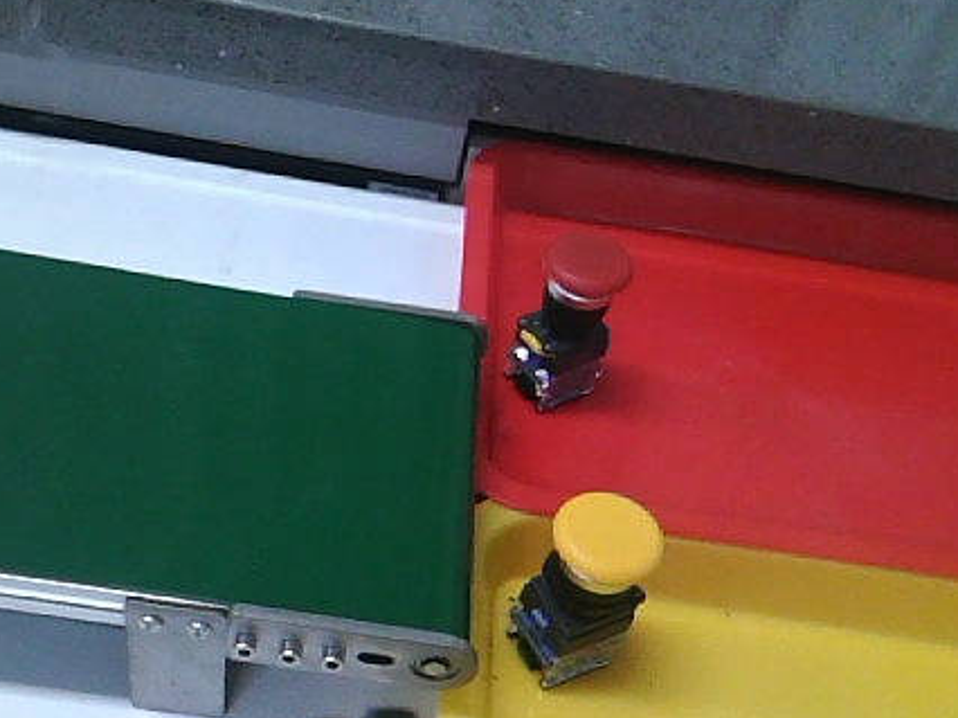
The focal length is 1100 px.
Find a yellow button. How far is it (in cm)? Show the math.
Location: (608, 536)
Edge pixels: (554, 542), (662, 542)
Span in the image = 662 - 554 = 108 px
Real span ≈ 3.6 cm
Distance = focal length × real span / span in the image = 1100 × 3.6 / 108 = 36.7 cm
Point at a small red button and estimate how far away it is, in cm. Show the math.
Location: (588, 266)
Edge pixels: (550, 246), (627, 284)
Span in the image = √((627 - 550)² + (284 - 246)²) = 86 px
Real span ≈ 3.6 cm
Distance = focal length × real span / span in the image = 1100 × 3.6 / 86 = 46.0 cm
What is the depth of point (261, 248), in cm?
56.8
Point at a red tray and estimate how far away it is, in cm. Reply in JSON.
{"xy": [842, 370], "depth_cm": 55.5}
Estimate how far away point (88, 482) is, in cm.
37.4
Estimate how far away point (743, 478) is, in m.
0.500
